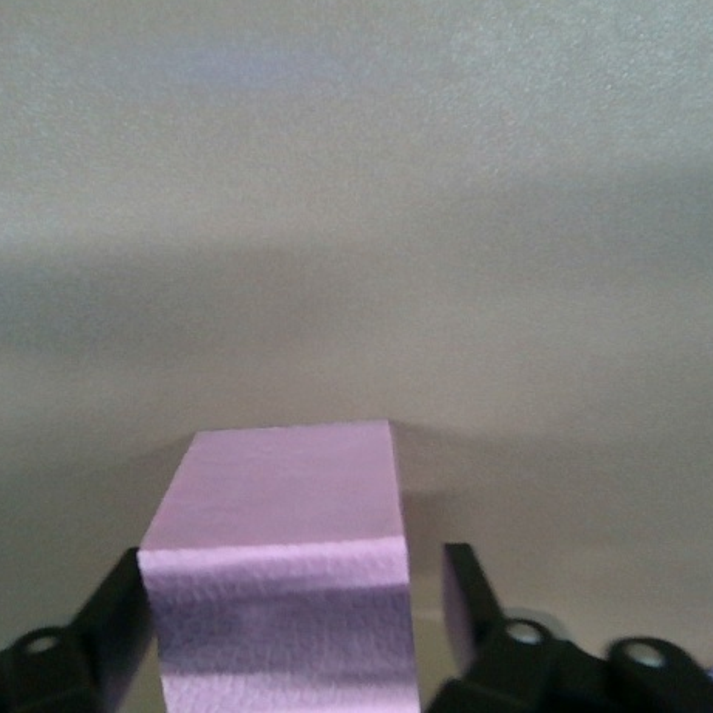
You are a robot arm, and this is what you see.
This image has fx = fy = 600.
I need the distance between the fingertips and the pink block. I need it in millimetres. 52 millimetres.
